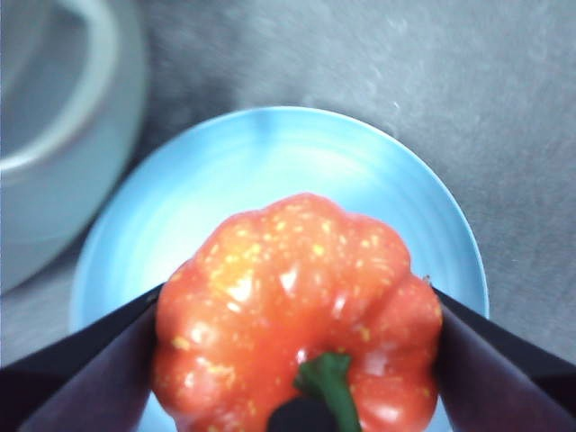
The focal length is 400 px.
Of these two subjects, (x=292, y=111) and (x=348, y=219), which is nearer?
(x=348, y=219)

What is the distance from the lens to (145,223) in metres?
0.221

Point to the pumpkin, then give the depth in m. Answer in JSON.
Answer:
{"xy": [297, 315], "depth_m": 0.095}

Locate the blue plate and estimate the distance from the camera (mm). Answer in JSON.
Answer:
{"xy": [271, 172], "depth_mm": 236}

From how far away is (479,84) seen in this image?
251mm

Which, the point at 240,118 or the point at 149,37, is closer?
the point at 240,118

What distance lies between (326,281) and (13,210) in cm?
12.9

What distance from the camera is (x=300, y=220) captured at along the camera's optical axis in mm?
103

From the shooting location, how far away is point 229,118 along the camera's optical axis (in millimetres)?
218

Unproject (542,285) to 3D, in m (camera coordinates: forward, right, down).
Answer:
(0.228, 0.138, 0.040)

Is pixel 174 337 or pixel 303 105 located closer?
pixel 174 337

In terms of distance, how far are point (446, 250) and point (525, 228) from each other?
0.180 ft

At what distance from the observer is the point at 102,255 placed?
0.685ft

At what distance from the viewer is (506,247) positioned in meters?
0.232

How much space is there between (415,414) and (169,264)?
6.33 inches

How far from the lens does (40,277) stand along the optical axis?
23.0 cm

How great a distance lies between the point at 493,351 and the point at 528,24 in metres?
0.250

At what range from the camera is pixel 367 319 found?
0.327 ft

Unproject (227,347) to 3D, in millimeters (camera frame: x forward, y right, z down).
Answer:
(92, -15, 30)
